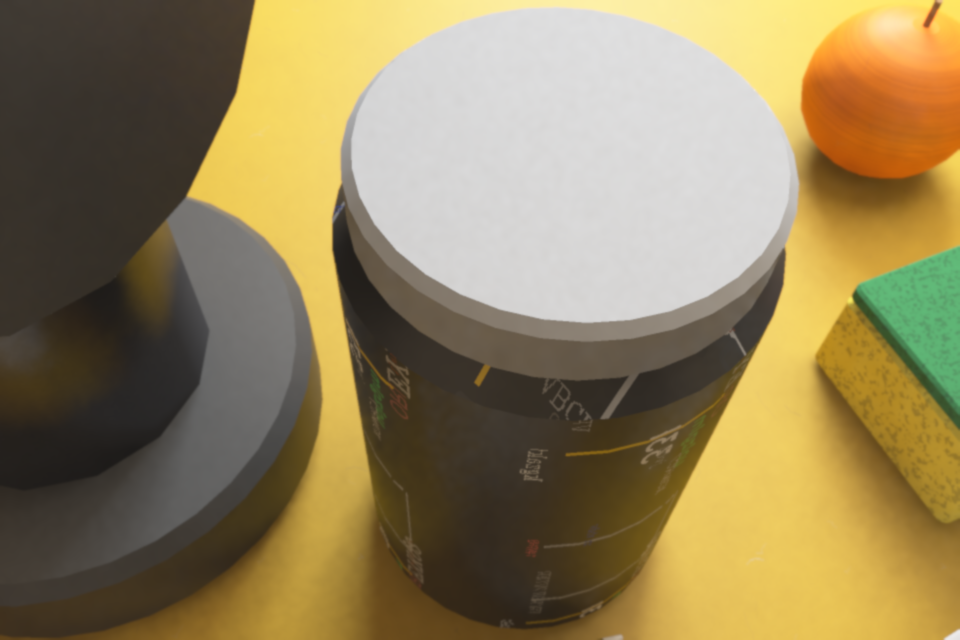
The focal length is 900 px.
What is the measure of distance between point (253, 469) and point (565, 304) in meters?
0.131

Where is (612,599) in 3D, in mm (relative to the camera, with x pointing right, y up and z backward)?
(36, -76, -245)

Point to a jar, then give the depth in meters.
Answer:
(551, 296), 0.134 meters

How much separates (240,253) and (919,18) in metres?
0.241

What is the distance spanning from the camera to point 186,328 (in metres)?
0.234

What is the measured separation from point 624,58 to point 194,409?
0.147 meters

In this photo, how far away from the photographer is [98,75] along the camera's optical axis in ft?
0.469

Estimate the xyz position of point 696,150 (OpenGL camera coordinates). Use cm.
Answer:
(3.7, 2.9, -15.3)

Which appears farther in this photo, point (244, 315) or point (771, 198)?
point (244, 315)

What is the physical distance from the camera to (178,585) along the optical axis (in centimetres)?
23.7

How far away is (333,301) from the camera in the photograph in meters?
0.307

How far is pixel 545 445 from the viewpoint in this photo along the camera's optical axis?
0.153 metres

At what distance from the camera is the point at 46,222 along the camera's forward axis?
145 mm

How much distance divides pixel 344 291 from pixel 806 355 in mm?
194

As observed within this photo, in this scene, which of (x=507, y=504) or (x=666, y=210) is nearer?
(x=666, y=210)

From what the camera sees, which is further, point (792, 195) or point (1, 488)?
point (1, 488)

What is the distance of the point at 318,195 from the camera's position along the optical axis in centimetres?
33.4

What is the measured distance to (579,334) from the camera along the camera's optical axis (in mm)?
132
